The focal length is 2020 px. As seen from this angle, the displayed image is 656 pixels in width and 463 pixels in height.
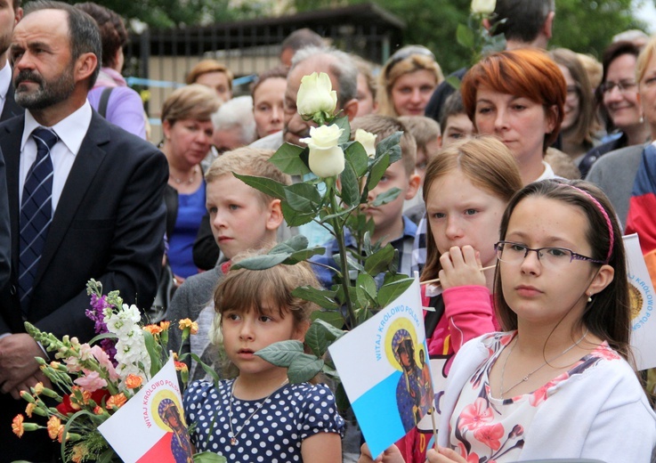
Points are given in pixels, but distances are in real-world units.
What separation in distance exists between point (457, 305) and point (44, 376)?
218 centimetres

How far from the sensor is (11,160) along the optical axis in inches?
332

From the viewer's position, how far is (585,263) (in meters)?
5.29

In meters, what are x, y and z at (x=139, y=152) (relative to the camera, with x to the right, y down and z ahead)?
(-0.80, -0.34, 8.57)

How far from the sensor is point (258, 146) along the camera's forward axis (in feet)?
34.5

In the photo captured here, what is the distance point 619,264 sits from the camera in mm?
5484

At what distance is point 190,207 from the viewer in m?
12.3

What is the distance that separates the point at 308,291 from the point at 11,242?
2.94 metres

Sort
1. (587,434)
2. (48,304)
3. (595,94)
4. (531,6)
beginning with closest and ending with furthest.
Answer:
(587,434)
(48,304)
(531,6)
(595,94)

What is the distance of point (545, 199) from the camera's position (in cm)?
545

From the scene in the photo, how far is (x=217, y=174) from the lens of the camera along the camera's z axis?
868 centimetres

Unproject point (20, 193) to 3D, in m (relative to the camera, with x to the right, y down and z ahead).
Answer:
(-1.27, -0.16, 8.33)

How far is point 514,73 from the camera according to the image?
8.62 metres

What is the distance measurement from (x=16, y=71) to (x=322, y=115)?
153 inches

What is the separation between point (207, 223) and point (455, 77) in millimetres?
1620

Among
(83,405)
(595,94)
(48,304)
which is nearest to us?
(83,405)

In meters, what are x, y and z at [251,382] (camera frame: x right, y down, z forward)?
(-0.26, 0.51, 6.80)

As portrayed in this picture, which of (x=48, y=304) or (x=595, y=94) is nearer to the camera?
(x=48, y=304)

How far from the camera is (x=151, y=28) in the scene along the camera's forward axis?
34.5 metres

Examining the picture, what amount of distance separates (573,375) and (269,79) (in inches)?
304

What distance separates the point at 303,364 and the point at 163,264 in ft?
18.4

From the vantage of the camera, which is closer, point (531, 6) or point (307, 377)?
point (307, 377)

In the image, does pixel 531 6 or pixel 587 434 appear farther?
pixel 531 6
